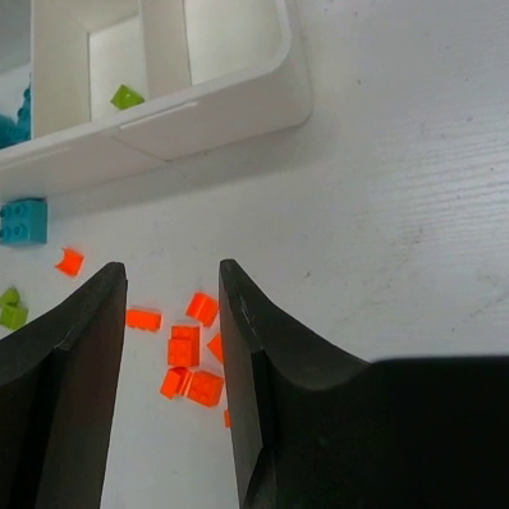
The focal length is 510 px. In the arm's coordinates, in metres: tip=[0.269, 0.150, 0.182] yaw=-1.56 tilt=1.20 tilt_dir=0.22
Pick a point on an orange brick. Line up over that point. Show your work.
Orange brick: at (142, 320)
Spot straight below the gripper: (319, 304)
Error right in the picture ≈ -0.115 m
Error up in the picture ≈ -0.006 m
Picture right, in the arm's axes = (cos(yaw), sin(yaw)) = (cos(-1.56), sin(-1.56)) = (0.011, -1.000)
Picture up, in the arm's axes = (-sin(yaw), cos(yaw)) = (1.000, 0.011)
Move = error right × picture right + error up × picture up = -0.115 × (0.011, -1.000) + (-0.006) × (1.000, 0.011) = (-0.007, 0.115) m
Goal = tip + move = (0.269, 0.150) + (-0.007, 0.115) = (0.262, 0.265) m
Length of the move = √((-0.007)² + 0.115²) = 0.115 m
Lined up before the move (within 0.02 m)? 0.115 ≥ 0.02, so no
